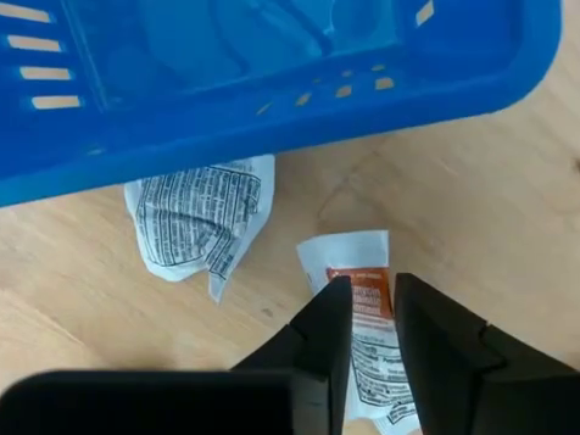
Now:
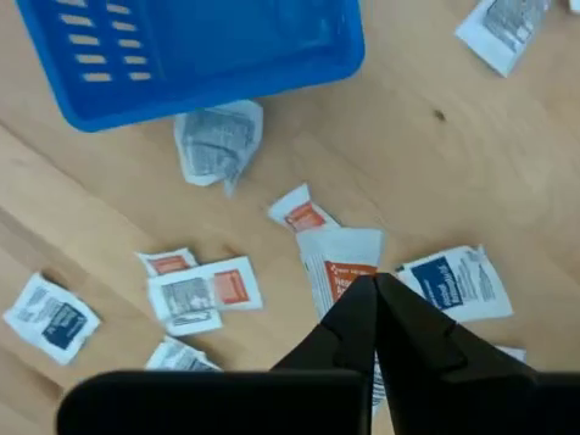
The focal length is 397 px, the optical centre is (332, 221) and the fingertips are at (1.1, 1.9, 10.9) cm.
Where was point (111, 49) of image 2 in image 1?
out of view
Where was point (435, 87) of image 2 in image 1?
out of view
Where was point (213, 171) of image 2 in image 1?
[191, 258]
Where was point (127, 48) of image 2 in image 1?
[27, 51]
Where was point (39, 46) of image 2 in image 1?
out of view
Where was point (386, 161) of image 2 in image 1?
[485, 243]
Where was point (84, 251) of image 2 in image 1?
out of view
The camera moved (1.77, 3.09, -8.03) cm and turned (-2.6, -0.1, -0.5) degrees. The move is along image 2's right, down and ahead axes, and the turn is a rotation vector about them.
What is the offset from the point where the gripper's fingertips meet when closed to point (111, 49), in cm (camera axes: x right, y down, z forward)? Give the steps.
Same point in image 1: out of view, so can't triangulate
Depth ~ 16.4 cm
Right of the camera = (x - centre x) * depth / focal length = (111 - 332) * 16.4 / 397 = -9.1 cm
Down from the camera = (y - centre y) * depth / focal length = (49 - 221) * 16.4 / 397 = -7.1 cm
Offset = (right, down, depth) - fingertips = (-9.1, -7.1, 16.4) - (1.1, 1.9, 10.9) = (-10.2, -9.0, 5.5) cm
Is that point where the fingertips would close? no
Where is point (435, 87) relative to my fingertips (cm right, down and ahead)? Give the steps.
Same point in image 1: out of view, so can't triangulate
Depth ~ 18.1 cm
Right of the camera = (x - centre x) * depth / focal length = (435 - 332) * 18.1 / 397 = 4.7 cm
Down from the camera = (y - centre y) * depth / focal length = (87 - 221) * 18.1 / 397 = -6.1 cm
Offset = (right, down, depth) - fingertips = (4.7, -6.1, 18.1) - (1.1, 1.9, 10.9) = (3.6, -8.0, 7.2) cm
Is that point where the fingertips would close? no
